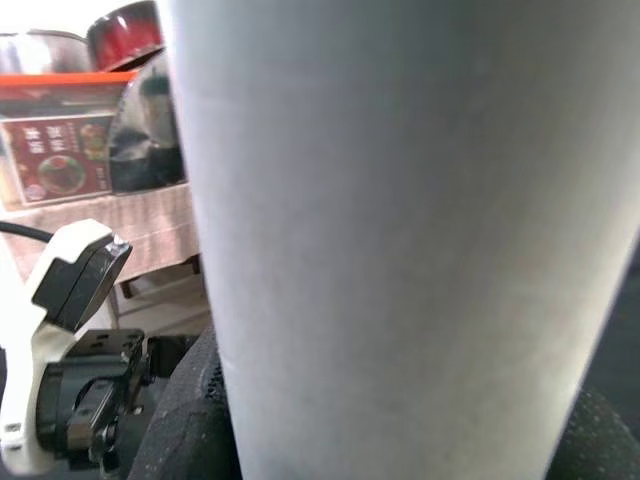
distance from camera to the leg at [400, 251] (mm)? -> The camera sees the leg at [400, 251] at a depth of 48 millimetres.
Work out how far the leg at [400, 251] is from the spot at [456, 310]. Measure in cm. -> Measured point to point, the leg at [400, 251] and the spot at [456, 310] are 1.1 centimetres apart.
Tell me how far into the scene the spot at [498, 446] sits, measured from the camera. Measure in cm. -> Measured from the camera, the spot at [498, 446] is 6.1 centimetres away.
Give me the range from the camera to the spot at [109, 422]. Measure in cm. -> The camera is separated from the spot at [109, 422] by 19.7 centimetres.
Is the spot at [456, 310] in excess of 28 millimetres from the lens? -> Yes.
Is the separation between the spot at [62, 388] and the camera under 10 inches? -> Yes.
